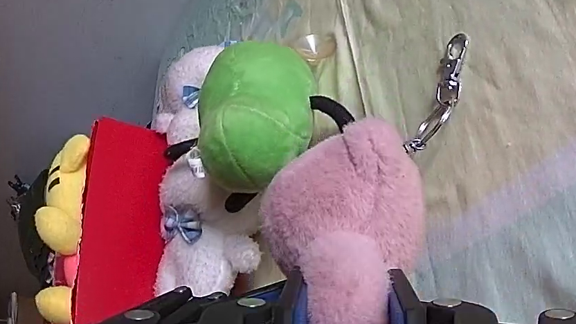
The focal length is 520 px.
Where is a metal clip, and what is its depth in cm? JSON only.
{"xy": [447, 82], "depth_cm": 24.4}
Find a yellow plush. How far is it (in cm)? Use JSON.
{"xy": [59, 189], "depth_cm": 36.6}
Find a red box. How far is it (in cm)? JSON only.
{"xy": [118, 230], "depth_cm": 37.0}
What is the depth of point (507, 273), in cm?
18.9
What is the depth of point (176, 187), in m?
0.343
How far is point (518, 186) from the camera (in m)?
0.194
